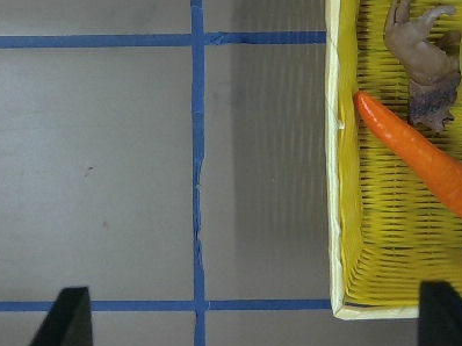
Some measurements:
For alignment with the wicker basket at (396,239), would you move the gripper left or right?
Right
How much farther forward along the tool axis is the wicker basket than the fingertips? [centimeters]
28.5 centimetres
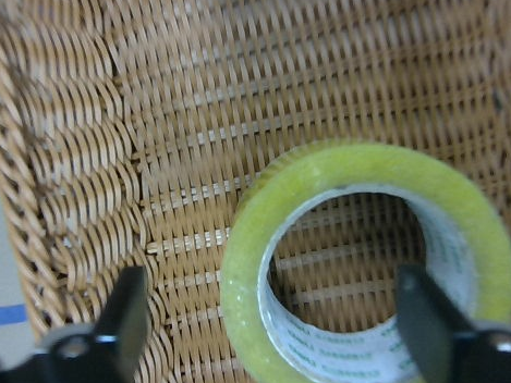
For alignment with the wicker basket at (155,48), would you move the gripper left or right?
Left
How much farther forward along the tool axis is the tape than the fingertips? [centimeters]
1.3 centimetres
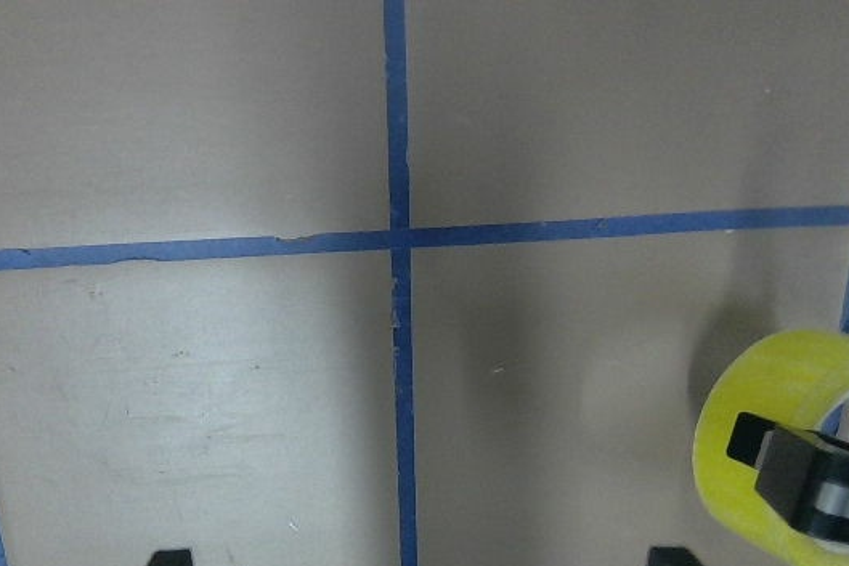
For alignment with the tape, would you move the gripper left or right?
Right
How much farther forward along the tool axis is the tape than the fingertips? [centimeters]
18.7 centimetres
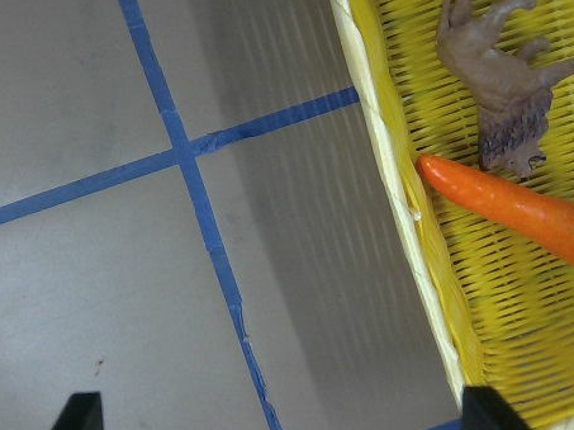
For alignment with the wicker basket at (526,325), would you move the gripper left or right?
Right
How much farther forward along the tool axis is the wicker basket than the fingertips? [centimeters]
20.7 centimetres
